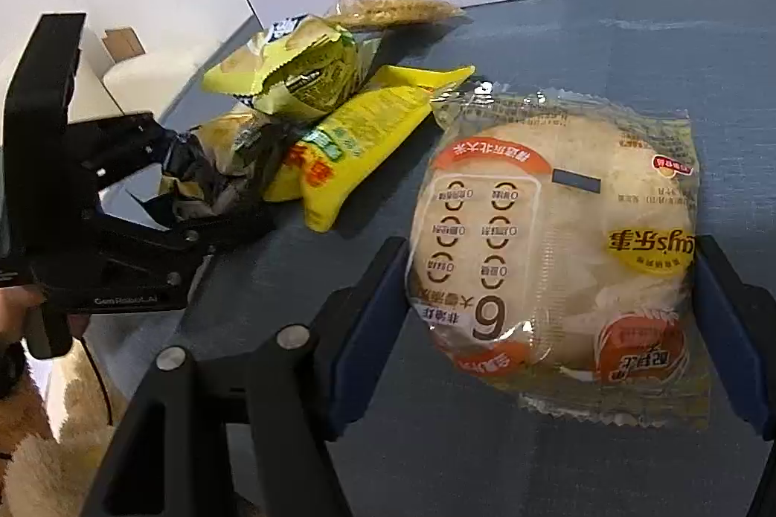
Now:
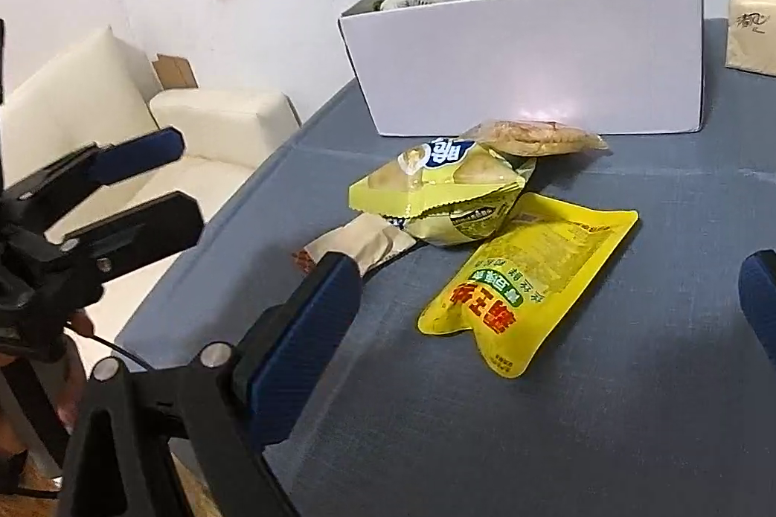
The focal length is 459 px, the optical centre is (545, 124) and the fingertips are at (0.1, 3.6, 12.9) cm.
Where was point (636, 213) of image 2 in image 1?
[473, 67]
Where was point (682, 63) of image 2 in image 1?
out of view
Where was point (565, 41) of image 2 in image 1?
out of view
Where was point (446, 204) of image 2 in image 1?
[276, 71]
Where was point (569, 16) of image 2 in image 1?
out of view
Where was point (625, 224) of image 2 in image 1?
[460, 78]
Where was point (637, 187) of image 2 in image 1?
[490, 47]
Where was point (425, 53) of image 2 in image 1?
out of view
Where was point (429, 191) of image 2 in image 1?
[269, 64]
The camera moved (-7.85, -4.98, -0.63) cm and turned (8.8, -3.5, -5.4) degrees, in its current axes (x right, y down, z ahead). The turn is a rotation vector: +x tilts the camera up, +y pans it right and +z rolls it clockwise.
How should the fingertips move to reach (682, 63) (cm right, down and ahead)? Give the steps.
In image 1: out of view, so can't triangulate
Depth ≈ 31.6 cm
Right of the camera ≈ 9.8 cm
Down from the camera ≈ -4.4 cm
Offset = (right, down, depth) − fingertips = (9.8, -4.4, 31.6) − (0.1, 3.6, 12.9) = (9.7, -8.0, 18.7) cm
Would the fingertips close on that exact spot? no
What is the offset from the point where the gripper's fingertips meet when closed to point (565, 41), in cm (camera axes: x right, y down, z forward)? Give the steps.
In image 1: out of view, so can't triangulate
Depth ≈ 32.3 cm
Right of the camera ≈ 1.4 cm
Down from the camera ≈ -6.0 cm
Offset = (right, down, depth) − fingertips = (1.4, -6.0, 32.3) − (0.1, 3.6, 12.9) = (1.3, -9.6, 19.4) cm
Would the fingertips close on that exact spot? no
